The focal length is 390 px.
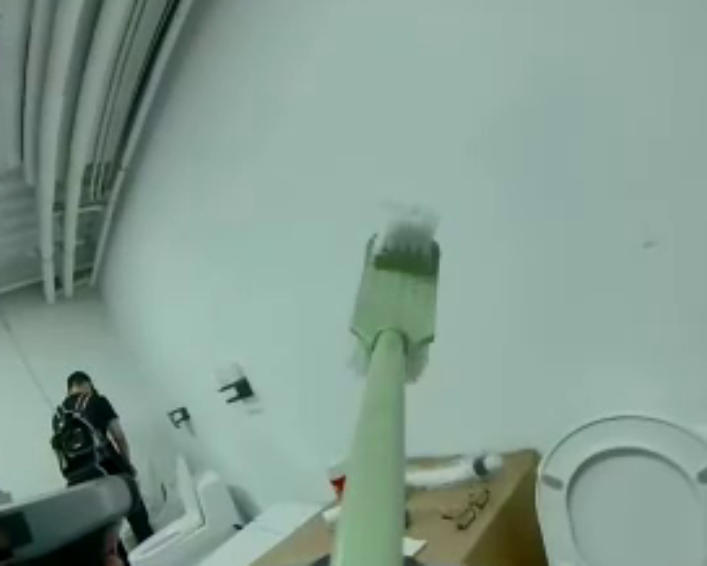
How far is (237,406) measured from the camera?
1.904 m

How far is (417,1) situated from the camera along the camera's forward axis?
84.6 cm

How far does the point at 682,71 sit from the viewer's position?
1.732 ft

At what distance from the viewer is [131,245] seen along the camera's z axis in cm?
240.7

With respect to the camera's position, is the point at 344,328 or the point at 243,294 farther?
the point at 243,294

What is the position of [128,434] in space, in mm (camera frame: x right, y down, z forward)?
(-1927, 1219, 2920)

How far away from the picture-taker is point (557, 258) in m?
0.751

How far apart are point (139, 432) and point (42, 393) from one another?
890 millimetres

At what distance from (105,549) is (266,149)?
1.286m

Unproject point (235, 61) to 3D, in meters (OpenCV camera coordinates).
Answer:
(-0.420, -0.801, 1.334)

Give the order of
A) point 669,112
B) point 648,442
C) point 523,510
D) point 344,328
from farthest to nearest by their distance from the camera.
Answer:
point 344,328 > point 523,510 > point 669,112 > point 648,442

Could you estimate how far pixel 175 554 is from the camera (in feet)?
5.849

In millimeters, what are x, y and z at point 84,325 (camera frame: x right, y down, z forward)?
(-2390, 303, 3132)

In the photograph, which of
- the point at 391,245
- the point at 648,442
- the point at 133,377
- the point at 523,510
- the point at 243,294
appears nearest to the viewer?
the point at 391,245

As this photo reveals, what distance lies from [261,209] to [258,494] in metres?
1.637

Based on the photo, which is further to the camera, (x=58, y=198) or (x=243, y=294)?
(x=58, y=198)

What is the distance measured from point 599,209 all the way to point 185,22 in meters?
1.716

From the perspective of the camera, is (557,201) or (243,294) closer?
(557,201)

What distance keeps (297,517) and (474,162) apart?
1.434m

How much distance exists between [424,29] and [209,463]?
272.4cm

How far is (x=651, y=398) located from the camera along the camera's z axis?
25.43 inches

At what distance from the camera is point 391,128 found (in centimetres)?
97.4

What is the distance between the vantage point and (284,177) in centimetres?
128.3
